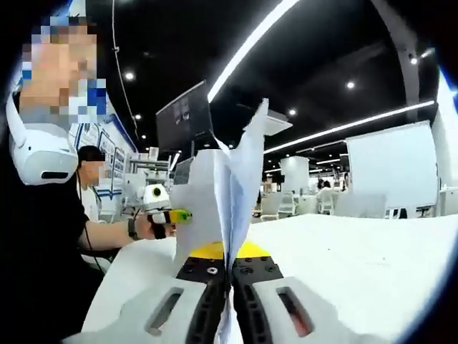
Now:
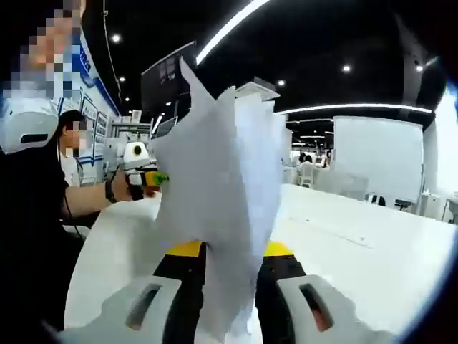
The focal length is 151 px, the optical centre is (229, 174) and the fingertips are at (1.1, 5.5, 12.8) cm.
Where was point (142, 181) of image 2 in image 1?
[166, 219]
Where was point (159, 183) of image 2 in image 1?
[183, 220]
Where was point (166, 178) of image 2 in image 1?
[189, 214]
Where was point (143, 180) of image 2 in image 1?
[167, 218]
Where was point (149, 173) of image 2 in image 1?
[173, 211]
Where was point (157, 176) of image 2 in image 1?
[182, 214]
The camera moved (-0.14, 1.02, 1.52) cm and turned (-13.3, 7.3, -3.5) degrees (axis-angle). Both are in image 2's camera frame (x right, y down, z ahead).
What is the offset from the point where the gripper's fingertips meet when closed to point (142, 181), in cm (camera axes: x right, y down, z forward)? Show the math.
Same point in image 1: (166, 219)
Lens distortion: too large to triangulate
Estimated depth ≈ 27.8 cm
Right of the camera ≈ -18.0 cm
Down from the camera ≈ 1.5 cm
From the fingertips = (right, down, depth) − fingertips = (-18.0, 1.5, 27.8) − (1.1, 5.5, 12.8) = (-19.1, -4.0, 15.0) cm
Between the fingers? no
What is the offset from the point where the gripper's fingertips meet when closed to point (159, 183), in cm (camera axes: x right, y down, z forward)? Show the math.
Same point in image 1: (183, 220)
Lens distortion: small
Corrected for the turn = (183, 220) rotated by (13.3, -7.3, 3.5) degrees = (162, 181)
Disparity in x = 162 − 159 = 3 px, too small to triangulate
Estimated depth ≈ 27.1 cm
Right of the camera ≈ -13.6 cm
Down from the camera ≈ 1.7 cm
From the fingertips = (right, down, depth) − fingertips = (-13.6, 1.7, 27.1) − (1.1, 5.5, 12.8) = (-14.7, -3.8, 14.3) cm
Between the fingers? no
